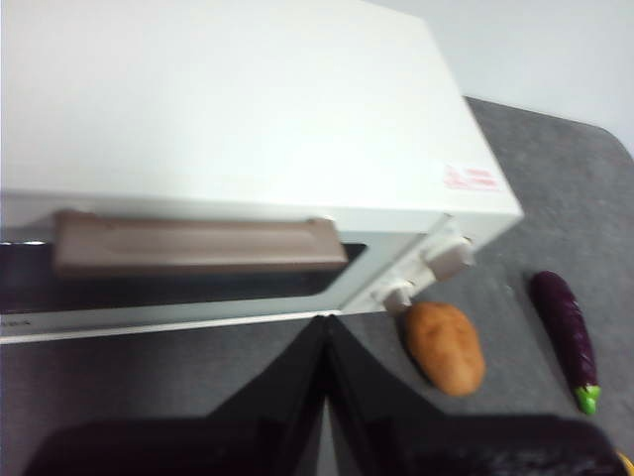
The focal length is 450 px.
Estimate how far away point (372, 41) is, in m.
0.348
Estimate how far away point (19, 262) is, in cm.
22.5
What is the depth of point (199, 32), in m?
0.273
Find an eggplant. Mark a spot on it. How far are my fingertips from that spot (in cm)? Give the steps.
Where the fingertips would meet: at (328, 346), depth ≈ 12.3 cm
Eggplant: at (553, 297), depth ≈ 56.1 cm
Ahead = object depth - fingertip depth = 56.1 - 12.3 = 43.8 cm
Right of the fingertips ≈ 28.3 cm
Down from the fingertips ≈ 4.4 cm
Total distance = √(ahead² + right² + down²) = √(43.8² + 28.3² + 4.4²) = 52.3 cm
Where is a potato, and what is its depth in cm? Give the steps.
Position in the image: (443, 342)
Opposite edges: (420, 365), (473, 326)
Span in pixels = √((473 - 420)² + (365 - 326)²) = 66 px
Real span ≈ 6.5 cm
Depth = focal length · real span / span in pixels = 450 · 6.5 / 66 = 44.3 cm
